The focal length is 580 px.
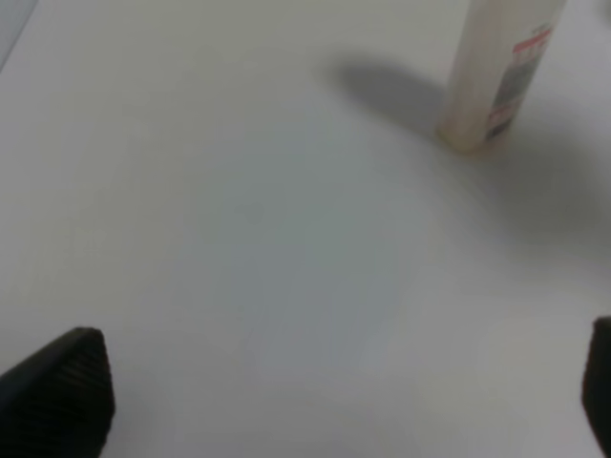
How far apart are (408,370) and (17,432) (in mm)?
284

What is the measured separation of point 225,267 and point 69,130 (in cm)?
18.4

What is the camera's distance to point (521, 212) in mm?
433

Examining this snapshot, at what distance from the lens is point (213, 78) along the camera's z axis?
20.04 inches

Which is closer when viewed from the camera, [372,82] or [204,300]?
[204,300]

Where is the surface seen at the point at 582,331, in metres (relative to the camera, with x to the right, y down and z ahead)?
(0.173, 0.063, 0.373)

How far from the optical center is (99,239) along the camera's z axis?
1.303 feet

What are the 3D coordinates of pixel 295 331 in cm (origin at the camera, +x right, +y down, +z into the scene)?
(-1.0, 6.2, 36.2)

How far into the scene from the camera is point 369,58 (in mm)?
538

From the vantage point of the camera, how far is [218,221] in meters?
0.412

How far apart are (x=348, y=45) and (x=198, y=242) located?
26.2 centimetres

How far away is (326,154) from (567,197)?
187mm

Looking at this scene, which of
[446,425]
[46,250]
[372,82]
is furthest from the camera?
[372,82]

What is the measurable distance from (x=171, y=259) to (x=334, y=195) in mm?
128

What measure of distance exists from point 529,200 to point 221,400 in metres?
0.269

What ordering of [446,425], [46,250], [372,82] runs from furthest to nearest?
[372,82]
[46,250]
[446,425]

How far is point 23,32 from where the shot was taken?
53.0 centimetres

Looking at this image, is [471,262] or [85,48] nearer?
[471,262]

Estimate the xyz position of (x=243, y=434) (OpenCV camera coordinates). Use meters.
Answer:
(-0.037, 0.112, 0.321)

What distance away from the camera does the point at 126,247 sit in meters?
0.394

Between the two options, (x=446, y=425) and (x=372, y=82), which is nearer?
(x=446, y=425)

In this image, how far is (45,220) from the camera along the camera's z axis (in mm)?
404

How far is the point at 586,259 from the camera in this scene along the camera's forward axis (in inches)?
16.10
